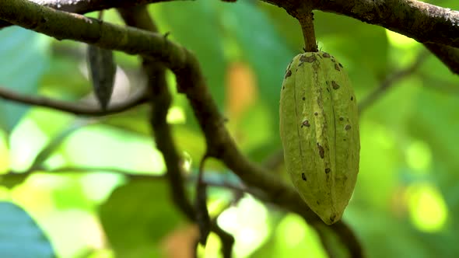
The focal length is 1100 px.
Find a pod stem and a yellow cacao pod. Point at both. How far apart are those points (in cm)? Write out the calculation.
Pod stem: at (308, 29), depth ≈ 105.4 cm
Yellow cacao pod: at (320, 132), depth ≈ 104.9 cm
Difference across the image ≈ 9.9 cm
Depth difference = 105.4 - 104.9 = 0.5 cm
Total distance = sqrt(difference across the image^2 + depth difference^2) = sqrt(9.9^2 + 0.5^2) = 9.9 cm
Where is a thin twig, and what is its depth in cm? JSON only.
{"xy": [202, 204], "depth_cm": 138.2}
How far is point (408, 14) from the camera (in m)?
1.03
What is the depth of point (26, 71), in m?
1.80
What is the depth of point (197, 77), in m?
1.24
